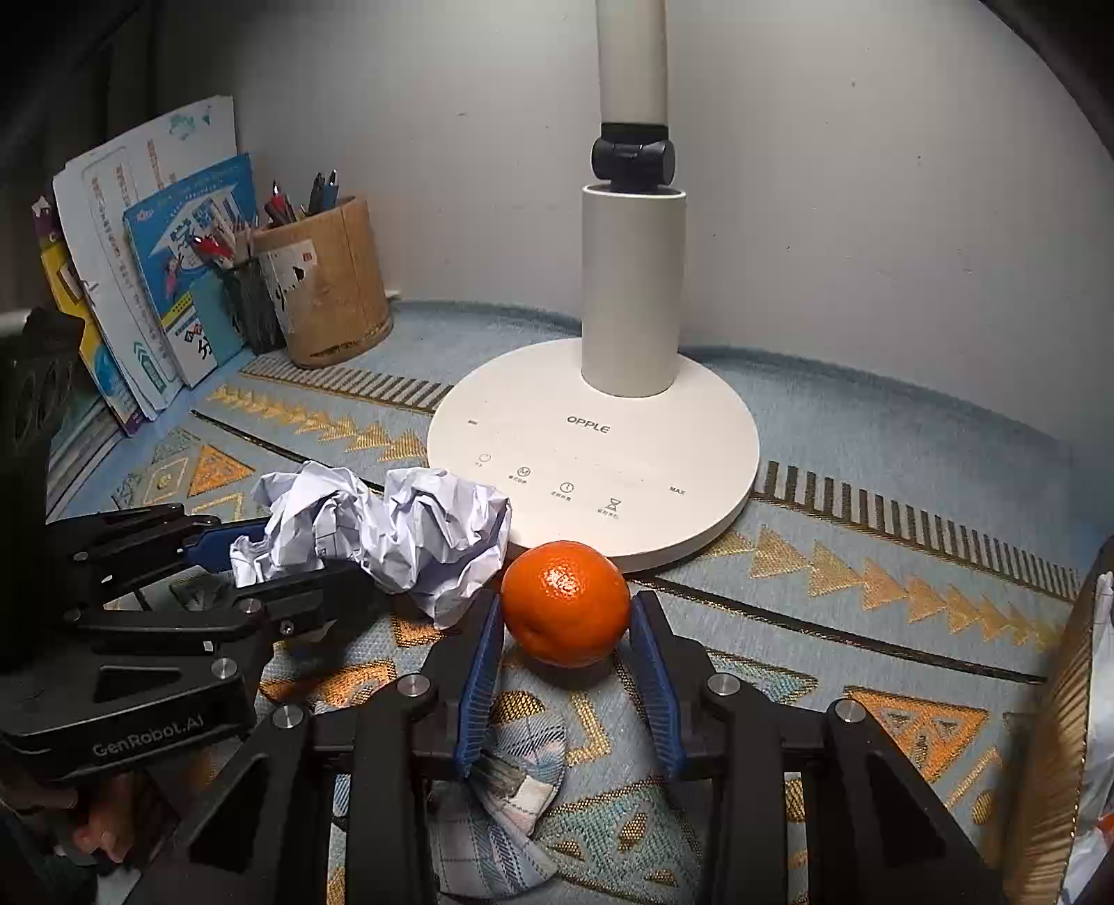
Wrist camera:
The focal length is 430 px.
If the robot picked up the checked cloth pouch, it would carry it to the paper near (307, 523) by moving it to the left in the frame.
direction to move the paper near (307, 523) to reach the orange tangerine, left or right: right
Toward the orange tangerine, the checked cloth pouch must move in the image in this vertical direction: up.
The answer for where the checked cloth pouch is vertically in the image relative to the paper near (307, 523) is down.
